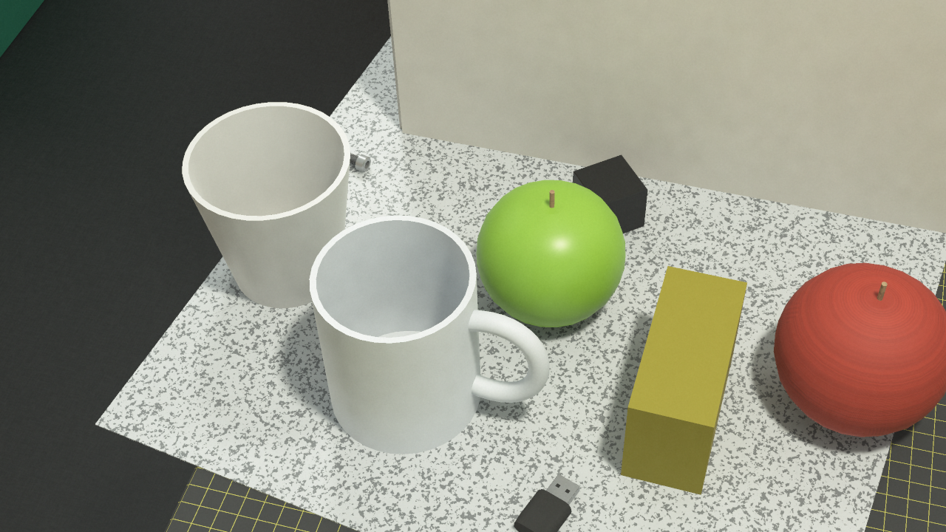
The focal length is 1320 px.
The surface at (x=514, y=185) — depth? Give it in centimetres. Just the number. 75.3
What's the distance to the mug @ (x=421, y=369) from the camera position? Give it in centimetres. Just the number. 58.8
From the camera, how far is the plug @ (x=548, y=507)? Give it in centimetres. Just the number. 60.6
